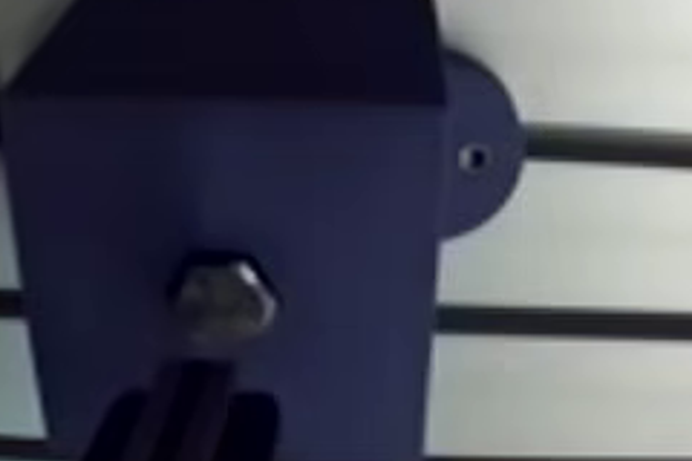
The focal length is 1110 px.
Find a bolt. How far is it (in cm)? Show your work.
Location: (226, 301)
Edge pixels: (174, 301), (278, 301)
Size in pixels = 278 - 174 = 104 px
Actual size ~ 1.8 cm
Distance from the camera = focal length * actual size / size in pixels = 1110 * 1.8 / 104 = 19.2 cm
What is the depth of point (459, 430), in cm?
29.9
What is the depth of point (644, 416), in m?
0.30
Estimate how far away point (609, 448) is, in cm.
30.4
